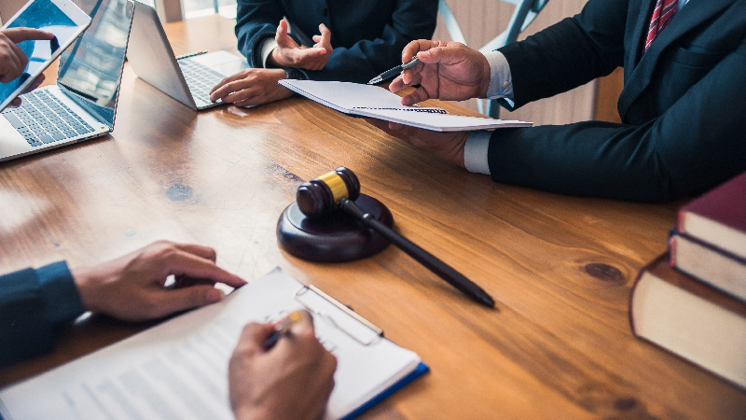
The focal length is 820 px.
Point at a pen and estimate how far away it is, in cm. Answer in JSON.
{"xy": [393, 71], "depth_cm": 110.2}
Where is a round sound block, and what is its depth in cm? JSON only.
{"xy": [333, 232], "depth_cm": 80.3}
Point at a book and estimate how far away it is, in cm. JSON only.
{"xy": [389, 105], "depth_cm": 100.6}
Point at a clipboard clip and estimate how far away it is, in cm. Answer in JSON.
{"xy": [338, 315], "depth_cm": 72.0}
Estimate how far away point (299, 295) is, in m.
0.74
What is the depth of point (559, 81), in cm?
115.5
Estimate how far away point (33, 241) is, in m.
0.84
